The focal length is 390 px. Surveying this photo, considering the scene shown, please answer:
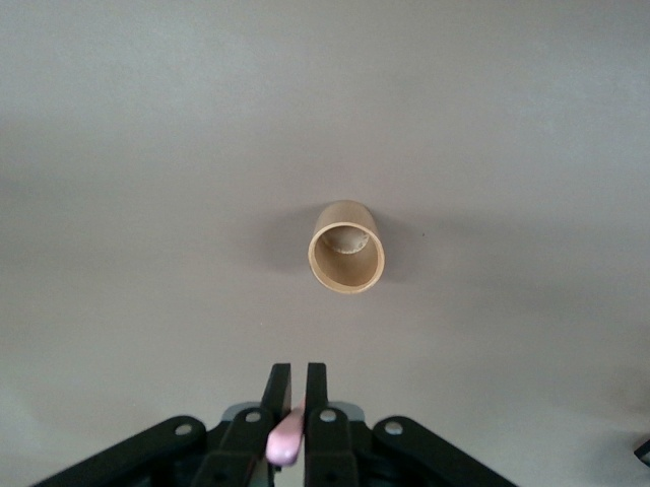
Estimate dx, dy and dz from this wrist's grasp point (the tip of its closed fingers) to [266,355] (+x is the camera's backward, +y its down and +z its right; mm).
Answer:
(-437, 110, -82)

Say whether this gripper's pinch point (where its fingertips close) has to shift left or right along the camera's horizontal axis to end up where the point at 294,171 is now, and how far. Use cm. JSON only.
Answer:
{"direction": "left", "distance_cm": 3.3}

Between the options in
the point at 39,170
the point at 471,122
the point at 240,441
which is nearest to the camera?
the point at 240,441

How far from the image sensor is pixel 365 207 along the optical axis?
0.517m

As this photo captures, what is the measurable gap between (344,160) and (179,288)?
302 millimetres

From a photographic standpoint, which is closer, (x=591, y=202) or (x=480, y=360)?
(x=591, y=202)

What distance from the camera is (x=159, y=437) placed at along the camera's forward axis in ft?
0.342

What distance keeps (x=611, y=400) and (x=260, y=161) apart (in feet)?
2.106

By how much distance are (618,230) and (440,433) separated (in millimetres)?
403

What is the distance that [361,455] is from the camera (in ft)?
0.349

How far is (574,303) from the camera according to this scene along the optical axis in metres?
0.559

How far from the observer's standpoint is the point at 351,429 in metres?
0.117

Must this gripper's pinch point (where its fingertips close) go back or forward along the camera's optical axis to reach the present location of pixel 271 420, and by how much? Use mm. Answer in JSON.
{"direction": "back", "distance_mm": 47}

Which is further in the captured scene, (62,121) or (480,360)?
(480,360)

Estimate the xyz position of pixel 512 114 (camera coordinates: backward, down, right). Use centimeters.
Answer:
(-48.6, -16.3, 23.0)

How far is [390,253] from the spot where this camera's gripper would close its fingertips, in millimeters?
397

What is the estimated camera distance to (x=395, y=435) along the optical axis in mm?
106

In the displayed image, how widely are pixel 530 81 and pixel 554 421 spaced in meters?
0.516

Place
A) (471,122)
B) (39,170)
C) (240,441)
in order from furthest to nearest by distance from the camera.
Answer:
1. (39,170)
2. (471,122)
3. (240,441)

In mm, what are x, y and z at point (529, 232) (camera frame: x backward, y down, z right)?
(-530, -17, 274)

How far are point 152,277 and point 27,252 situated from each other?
0.604 feet

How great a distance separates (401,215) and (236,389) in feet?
1.231

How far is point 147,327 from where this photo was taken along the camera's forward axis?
0.594 meters

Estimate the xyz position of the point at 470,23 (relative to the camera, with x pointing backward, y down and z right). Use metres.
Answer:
(-0.459, -0.261, 0.169)

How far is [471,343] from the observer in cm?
58.3

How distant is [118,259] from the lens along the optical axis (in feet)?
1.846

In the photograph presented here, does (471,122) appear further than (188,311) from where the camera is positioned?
No
